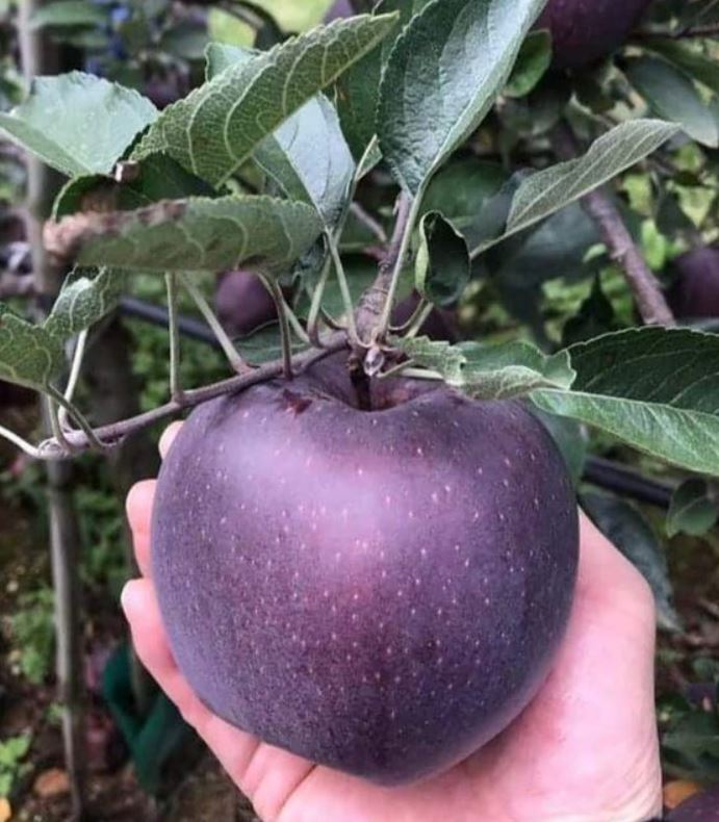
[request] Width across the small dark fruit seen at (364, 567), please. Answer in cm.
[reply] approx. 8.4 cm
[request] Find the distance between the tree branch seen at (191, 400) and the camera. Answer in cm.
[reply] approx. 41.7 cm
